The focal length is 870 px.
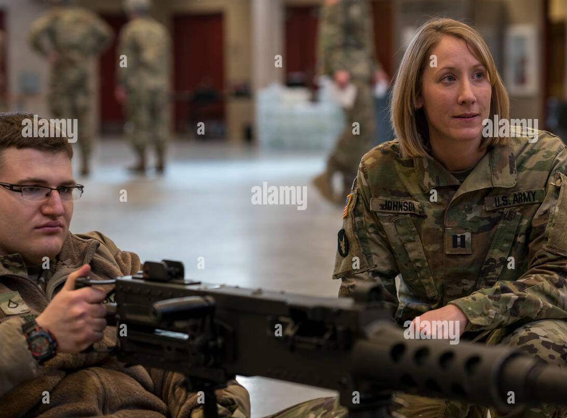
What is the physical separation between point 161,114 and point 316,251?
17.9 feet

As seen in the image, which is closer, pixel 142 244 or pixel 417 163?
pixel 417 163

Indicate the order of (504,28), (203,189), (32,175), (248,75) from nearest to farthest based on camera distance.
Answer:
(32,175) → (203,189) → (504,28) → (248,75)

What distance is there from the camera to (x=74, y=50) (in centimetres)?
1029

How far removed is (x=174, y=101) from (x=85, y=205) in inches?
349

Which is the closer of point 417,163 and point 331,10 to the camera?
point 417,163

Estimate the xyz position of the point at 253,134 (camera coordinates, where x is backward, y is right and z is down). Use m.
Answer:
(-17.66, -0.61, -1.51)

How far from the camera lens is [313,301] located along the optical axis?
126 centimetres

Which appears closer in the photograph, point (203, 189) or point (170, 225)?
point (170, 225)

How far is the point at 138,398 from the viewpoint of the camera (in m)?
1.78

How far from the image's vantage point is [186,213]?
24.7 ft

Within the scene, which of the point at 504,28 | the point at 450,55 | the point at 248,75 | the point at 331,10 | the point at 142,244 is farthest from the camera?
the point at 248,75

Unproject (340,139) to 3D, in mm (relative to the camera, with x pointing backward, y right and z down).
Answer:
(-7492, 495, -599)

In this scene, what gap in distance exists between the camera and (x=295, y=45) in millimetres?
19051

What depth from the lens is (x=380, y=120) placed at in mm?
10921

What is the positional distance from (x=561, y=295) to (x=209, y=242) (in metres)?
4.25

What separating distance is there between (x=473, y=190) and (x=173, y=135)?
19301 millimetres

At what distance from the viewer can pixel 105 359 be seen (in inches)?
72.1

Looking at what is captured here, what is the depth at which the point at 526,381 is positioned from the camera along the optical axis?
1070 millimetres

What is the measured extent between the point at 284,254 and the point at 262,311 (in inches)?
173

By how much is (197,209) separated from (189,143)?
34.4 ft

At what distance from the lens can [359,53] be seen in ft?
25.6

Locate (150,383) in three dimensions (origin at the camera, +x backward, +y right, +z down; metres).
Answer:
(-1.86, -0.29, 0.37)
